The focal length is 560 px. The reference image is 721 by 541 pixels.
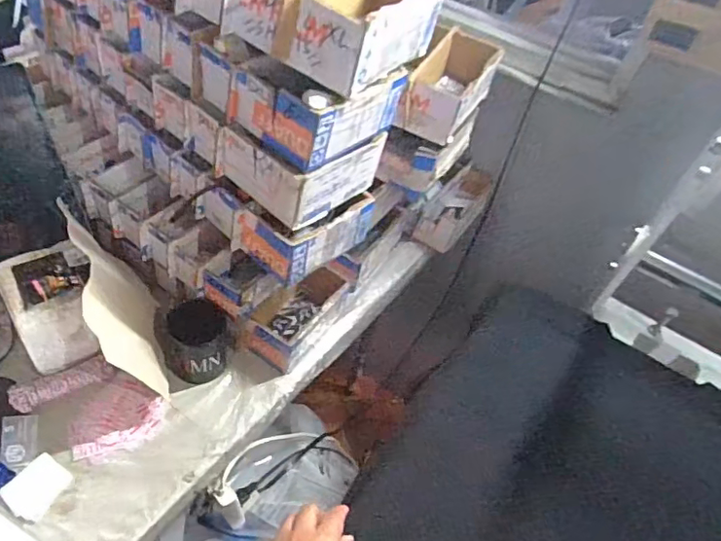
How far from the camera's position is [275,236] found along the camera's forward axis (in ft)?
2.25

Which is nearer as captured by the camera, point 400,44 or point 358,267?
point 400,44

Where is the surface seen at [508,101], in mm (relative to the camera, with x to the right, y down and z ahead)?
(254, -297, 1065)

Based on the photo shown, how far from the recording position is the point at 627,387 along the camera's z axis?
2.539ft

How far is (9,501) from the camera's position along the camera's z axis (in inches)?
24.87

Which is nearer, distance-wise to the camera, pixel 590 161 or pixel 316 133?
pixel 316 133

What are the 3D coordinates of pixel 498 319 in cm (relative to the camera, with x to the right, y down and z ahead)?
(19.4, 7.4, 84.3)

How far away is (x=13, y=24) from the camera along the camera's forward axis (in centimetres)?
128.2

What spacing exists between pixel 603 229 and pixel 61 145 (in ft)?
3.19

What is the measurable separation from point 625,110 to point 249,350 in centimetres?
71.1

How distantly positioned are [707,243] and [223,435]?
782 millimetres

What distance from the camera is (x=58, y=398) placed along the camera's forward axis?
0.73 meters

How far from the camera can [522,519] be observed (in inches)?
25.26

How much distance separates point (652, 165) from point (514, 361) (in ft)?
1.37

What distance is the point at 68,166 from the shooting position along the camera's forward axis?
84.3 cm

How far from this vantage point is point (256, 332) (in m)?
0.83

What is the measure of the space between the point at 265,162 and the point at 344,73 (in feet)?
0.45

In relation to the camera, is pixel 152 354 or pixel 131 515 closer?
pixel 131 515

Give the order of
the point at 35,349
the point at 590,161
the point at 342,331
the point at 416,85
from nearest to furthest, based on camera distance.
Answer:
the point at 35,349, the point at 416,85, the point at 342,331, the point at 590,161

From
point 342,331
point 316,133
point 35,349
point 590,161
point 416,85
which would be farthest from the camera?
point 590,161

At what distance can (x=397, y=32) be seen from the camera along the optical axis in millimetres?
617

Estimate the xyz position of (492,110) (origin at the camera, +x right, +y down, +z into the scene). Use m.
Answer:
(0.234, -0.292, 1.097)

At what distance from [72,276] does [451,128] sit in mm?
588
